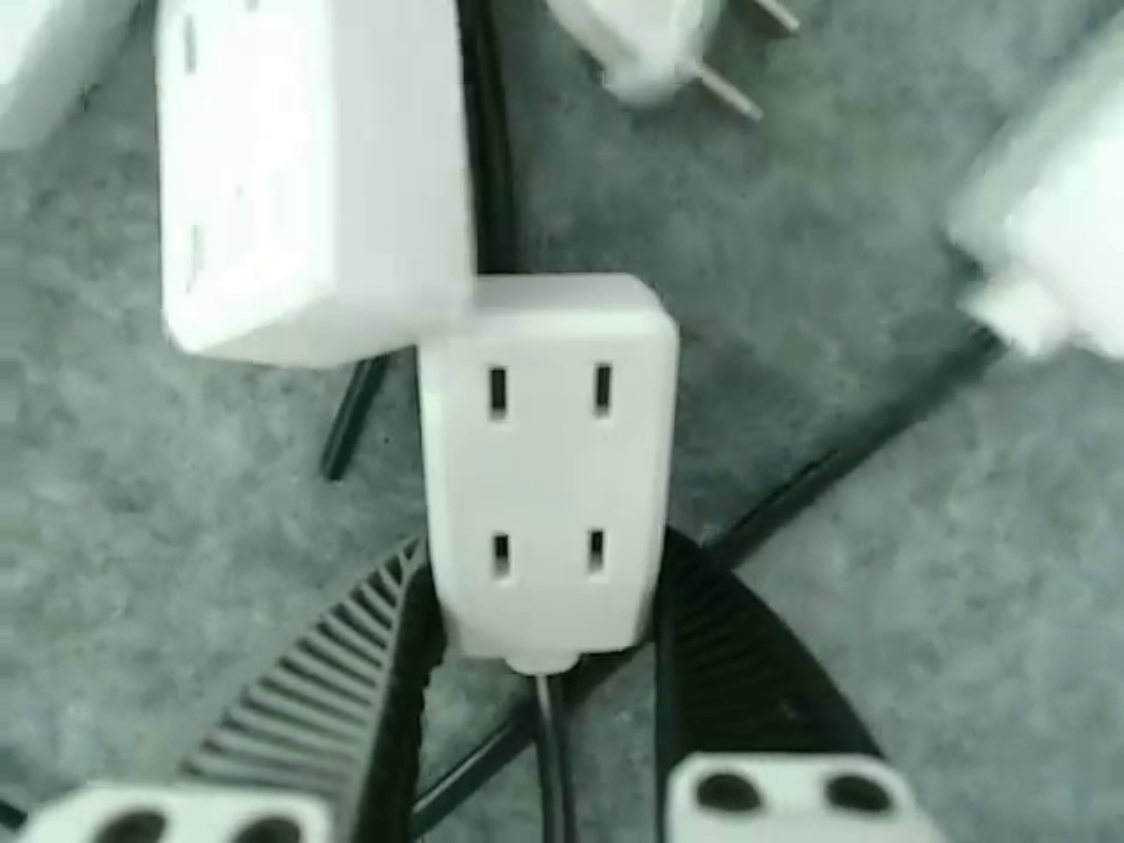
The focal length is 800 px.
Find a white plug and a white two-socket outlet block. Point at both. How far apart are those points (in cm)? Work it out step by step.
White plug: at (650, 44), depth ≈ 9.8 cm
White two-socket outlet block: at (548, 394), depth ≈ 9.2 cm
Difference in the image plane ≈ 4.5 cm
Depth difference = 9.8 − 9.2 = 0.6 cm
Distance = √(difference in the image plane² + depth difference²) = √(4.5² + 0.6²) = 4.5 cm
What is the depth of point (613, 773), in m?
0.139
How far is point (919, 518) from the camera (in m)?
0.127
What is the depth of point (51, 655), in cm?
12.5
